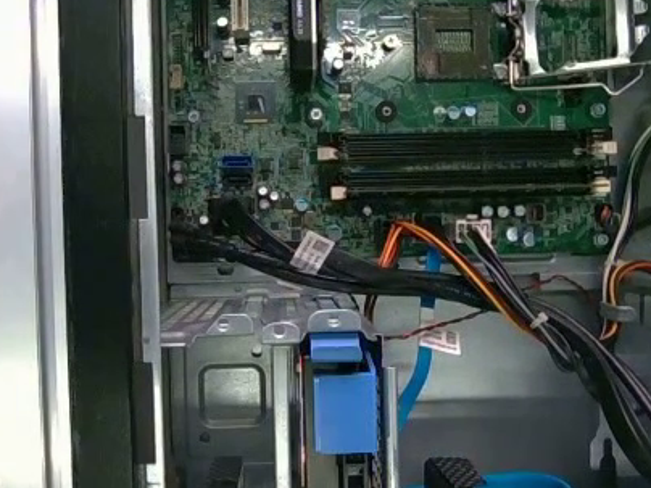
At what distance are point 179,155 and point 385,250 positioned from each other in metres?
0.120

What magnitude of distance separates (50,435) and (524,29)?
35.0 centimetres

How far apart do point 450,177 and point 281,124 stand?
96 mm

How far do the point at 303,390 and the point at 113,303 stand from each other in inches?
2.72

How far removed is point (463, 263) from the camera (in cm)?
30.7

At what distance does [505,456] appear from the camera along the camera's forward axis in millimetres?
382

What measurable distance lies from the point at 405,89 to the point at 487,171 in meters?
0.064

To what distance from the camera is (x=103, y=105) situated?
0.188 m

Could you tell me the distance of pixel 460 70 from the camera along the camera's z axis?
353mm

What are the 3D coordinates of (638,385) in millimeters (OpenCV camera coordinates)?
(139, 63, 289)

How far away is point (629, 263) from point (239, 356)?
0.217 m

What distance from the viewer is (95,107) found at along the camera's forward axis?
0.617 feet

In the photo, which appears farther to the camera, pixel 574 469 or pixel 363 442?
pixel 574 469

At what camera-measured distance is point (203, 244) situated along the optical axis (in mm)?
306

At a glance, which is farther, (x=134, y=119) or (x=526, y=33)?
(x=526, y=33)

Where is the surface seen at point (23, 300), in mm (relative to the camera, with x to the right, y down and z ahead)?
(-173, 32, 358)

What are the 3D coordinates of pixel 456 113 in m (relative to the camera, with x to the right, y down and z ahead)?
(0.071, -0.071, 0.349)

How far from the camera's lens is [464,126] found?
357mm

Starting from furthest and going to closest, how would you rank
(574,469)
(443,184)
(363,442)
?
1. (574,469)
2. (443,184)
3. (363,442)

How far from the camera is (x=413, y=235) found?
0.321 metres

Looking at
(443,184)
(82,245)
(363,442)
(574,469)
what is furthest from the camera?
(574,469)

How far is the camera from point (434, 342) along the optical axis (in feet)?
1.018

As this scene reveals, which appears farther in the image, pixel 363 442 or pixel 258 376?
pixel 258 376
